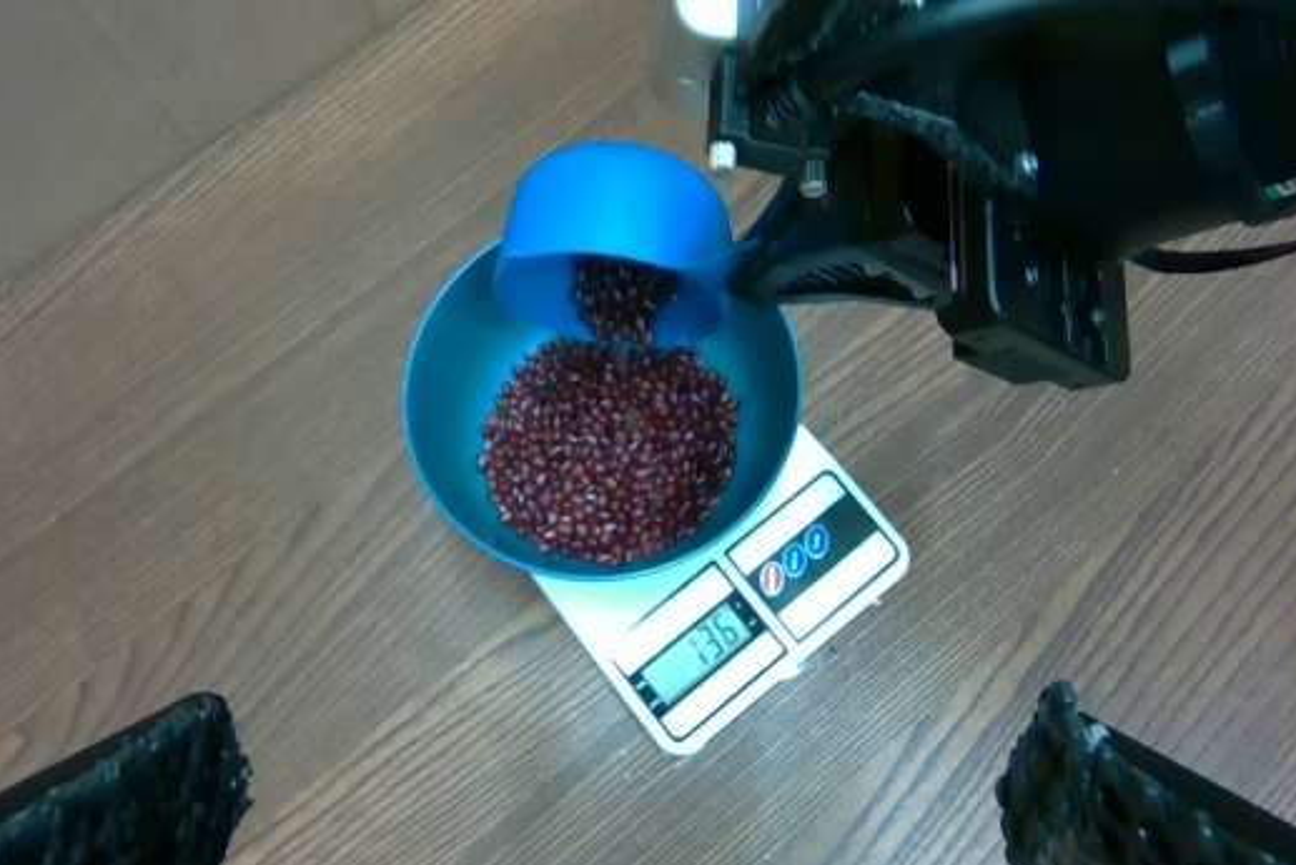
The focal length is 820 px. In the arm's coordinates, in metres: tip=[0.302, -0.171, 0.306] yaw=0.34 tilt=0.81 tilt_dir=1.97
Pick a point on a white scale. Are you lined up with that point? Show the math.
White scale: at (705, 630)
Where the gripper would land if lowered vertically: (674, 750)
Offset right in the picture ≈ 0.015 m
Offset up in the picture ≈ 0.054 m
Picture right, in the arm's axes = (cos(yaw), sin(yaw)) = (cos(0.34), sin(0.34)) = (0.943, 0.333)
Picture up, in the arm's axes = (-sin(yaw), cos(yaw)) = (-0.333, 0.943)
Move = offset right × picture right + offset up × picture up = 0.015 × (0.943, 0.333) + 0.054 × (-0.333, 0.943) = (-0.004, 0.056) m
Target = tip + move = (0.302, -0.171) + (-0.004, 0.056) = (0.298, -0.115) m
Length of the move = √((-0.004)² + 0.056²) = 0.056 m
Lined up (within 0.02 m)? 0.056 ≥ 0.02, so no
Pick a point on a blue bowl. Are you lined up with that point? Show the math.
Blue bowl: at (477, 337)
Where the gripper would land if lowered vertically: (674, 750)
Offset right in the picture ≈ -0.091 m
Offset up in the picture ≈ 0.181 m
Picture right, in the arm's axes = (cos(yaw), sin(yaw)) = (cos(0.34), sin(0.34)) = (0.943, 0.333)
Picture up, in the arm's axes = (-sin(yaw), cos(yaw)) = (-0.333, 0.943)
Move = offset right × picture right + offset up × picture up = -0.091 × (0.943, 0.333) + 0.181 × (-0.333, 0.943) = (-0.146, 0.140) m
Target = tip + move = (0.302, -0.171) + (-0.146, 0.140) = (0.156, -0.031) m
Length of the move = √((-0.146)² + 0.140²) = 0.202 m
Lined up (within 0.02 m)? 0.202 ≥ 0.02, so no
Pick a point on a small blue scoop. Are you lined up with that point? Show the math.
Small blue scoop: at (612, 199)
Where the gripper would land if lowered vertically: (674, 750)
Offset right in the picture ≈ -0.017 m
Offset up in the picture ≈ 0.165 m
Picture right, in the arm's axes = (cos(yaw), sin(yaw)) = (cos(0.34), sin(0.34)) = (0.943, 0.333)
Picture up, in the arm's axes = (-sin(yaw), cos(yaw)) = (-0.333, 0.943)
Move = offset right × picture right + offset up × picture up = -0.017 × (0.943, 0.333) + 0.165 × (-0.333, 0.943) = (-0.071, 0.150) m
Target = tip + move = (0.302, -0.171) + (-0.071, 0.150) = (0.231, -0.021) m
Length of the move = √((-0.071)² + 0.150²) = 0.166 m
Lined up (within 0.02 m)? 0.166 ≥ 0.02, so no
